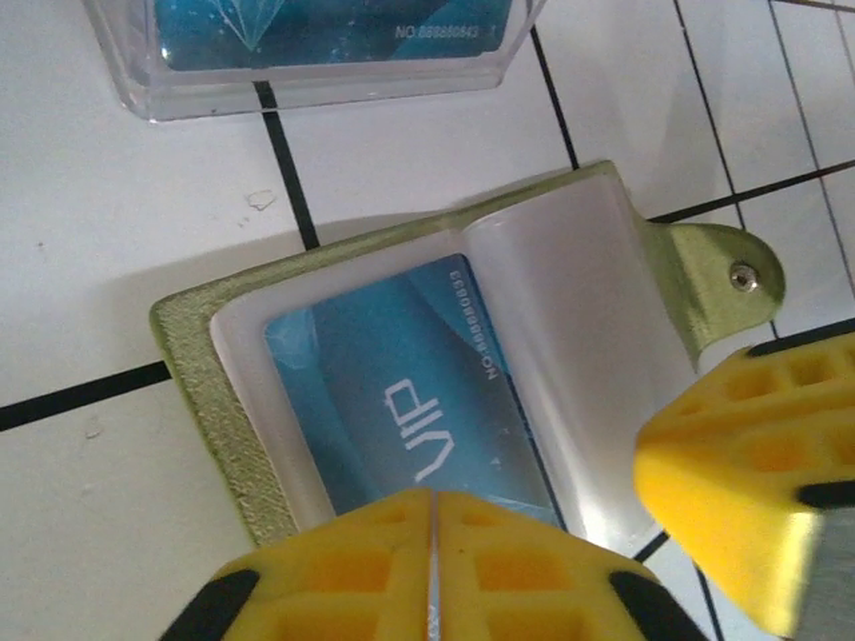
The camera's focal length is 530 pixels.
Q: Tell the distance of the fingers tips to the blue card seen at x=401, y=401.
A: 2.5 cm.
